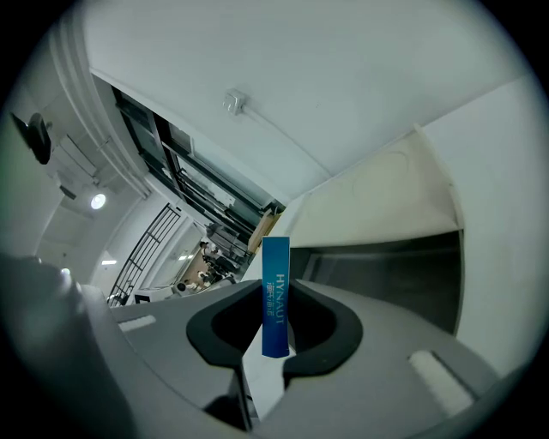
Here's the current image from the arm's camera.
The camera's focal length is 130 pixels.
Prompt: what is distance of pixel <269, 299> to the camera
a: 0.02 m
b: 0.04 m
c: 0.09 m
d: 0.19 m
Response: c

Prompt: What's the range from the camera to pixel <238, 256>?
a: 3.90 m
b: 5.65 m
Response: a

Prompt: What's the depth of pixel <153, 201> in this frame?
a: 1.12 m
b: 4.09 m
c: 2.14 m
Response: b

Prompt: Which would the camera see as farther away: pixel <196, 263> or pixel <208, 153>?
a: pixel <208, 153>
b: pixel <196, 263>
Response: b

